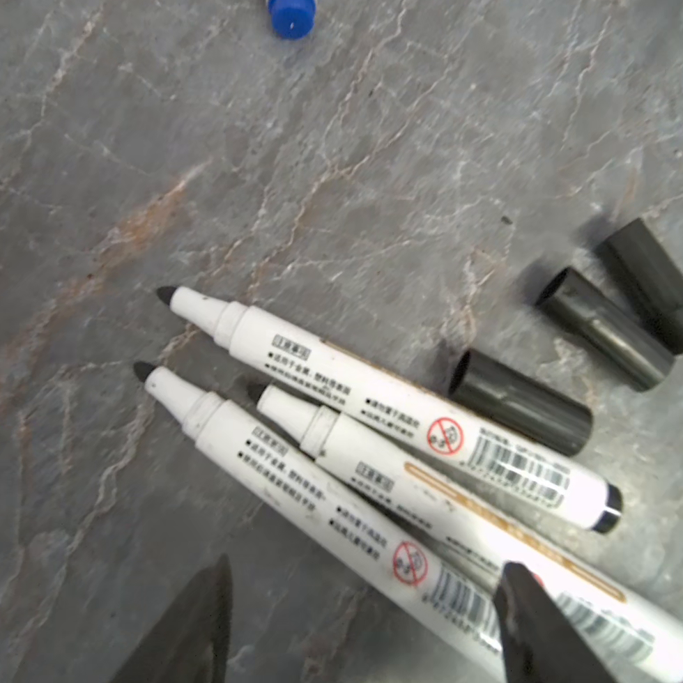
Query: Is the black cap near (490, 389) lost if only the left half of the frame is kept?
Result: yes
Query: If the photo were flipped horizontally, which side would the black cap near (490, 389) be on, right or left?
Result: left
